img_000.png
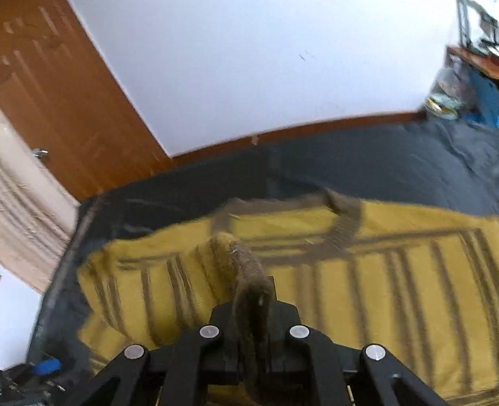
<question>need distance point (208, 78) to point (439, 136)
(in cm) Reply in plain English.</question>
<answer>The Euclidean distance from point (208, 78) to point (439, 136) measures 132.0 cm.</answer>
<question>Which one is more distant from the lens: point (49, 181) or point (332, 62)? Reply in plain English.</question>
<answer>Between point (332, 62) and point (49, 181), the one that lies farther from the camera is point (332, 62).</answer>
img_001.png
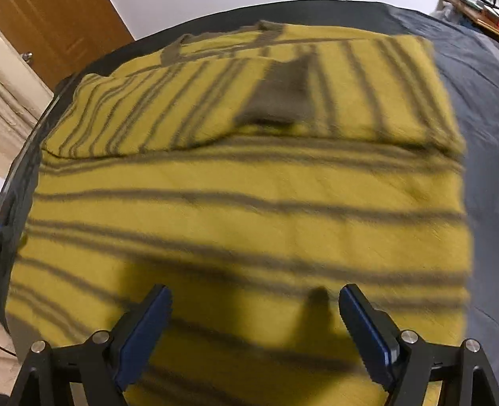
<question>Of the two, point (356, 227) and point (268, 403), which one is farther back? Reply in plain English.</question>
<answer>Between point (356, 227) and point (268, 403), the more distant from the lens is point (356, 227).</answer>
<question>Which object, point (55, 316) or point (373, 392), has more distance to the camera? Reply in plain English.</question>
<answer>Ranking point (55, 316) and point (373, 392) by depth, the farther comes out as point (55, 316).</answer>
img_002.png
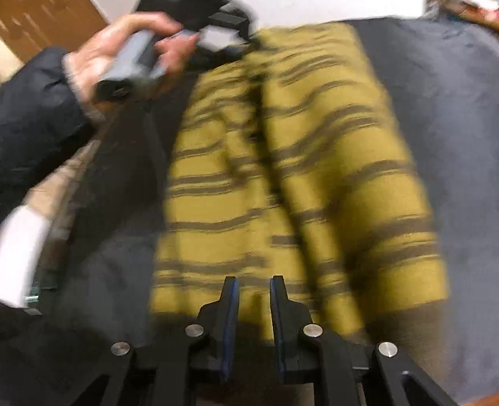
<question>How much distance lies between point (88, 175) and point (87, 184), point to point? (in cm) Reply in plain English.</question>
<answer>The distance from point (88, 175) to point (87, 184) is 2.7 cm.</answer>
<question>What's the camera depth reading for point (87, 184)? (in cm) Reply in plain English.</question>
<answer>The z-distance from the camera to point (87, 184) is 40.5 cm.</answer>
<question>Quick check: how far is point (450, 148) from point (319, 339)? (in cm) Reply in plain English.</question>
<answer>The estimated distance from point (319, 339) to point (450, 148) is 23.4 cm.</answer>
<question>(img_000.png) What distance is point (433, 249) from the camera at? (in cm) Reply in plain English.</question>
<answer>The z-distance from the camera to point (433, 249) is 20.8 cm.</answer>
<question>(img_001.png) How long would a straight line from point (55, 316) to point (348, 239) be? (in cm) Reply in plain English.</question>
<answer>Between point (55, 316) and point (348, 239), the distance is 28.5 cm.</answer>
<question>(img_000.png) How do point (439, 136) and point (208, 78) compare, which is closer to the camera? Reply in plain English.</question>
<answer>For point (439, 136) versus point (208, 78), closer to the camera is point (439, 136).</answer>
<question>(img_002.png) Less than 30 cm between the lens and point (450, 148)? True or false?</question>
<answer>true</answer>
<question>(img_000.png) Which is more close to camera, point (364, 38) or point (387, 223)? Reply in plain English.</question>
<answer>In the comparison between point (364, 38) and point (387, 223), the closer to the camera is point (387, 223).</answer>
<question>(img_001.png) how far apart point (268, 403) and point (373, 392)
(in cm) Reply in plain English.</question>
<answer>The segment joining point (268, 403) and point (373, 392) has a length of 6.7 cm.</answer>
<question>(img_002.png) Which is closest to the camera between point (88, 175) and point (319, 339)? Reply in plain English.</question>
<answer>Point (88, 175) and point (319, 339) differ in depth, and the closer of them is point (319, 339).</answer>
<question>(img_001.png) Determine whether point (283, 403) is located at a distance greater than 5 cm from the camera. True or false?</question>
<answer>true</answer>
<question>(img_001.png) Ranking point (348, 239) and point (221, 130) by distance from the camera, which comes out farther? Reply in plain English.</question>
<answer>Comparing how far point (348, 239) and point (221, 130) are from the camera, the farther is point (221, 130).</answer>
